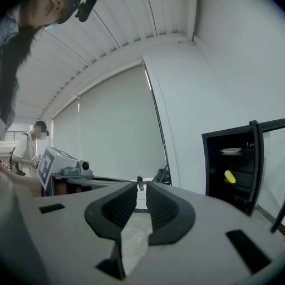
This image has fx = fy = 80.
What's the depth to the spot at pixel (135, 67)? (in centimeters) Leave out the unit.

131.2

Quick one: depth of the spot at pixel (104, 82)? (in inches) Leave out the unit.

58.8

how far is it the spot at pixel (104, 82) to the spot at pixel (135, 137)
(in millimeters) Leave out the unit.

1408

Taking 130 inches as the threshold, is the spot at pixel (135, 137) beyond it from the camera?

no

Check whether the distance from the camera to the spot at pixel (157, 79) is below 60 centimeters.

no

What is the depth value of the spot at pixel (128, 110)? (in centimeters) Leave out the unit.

138.0

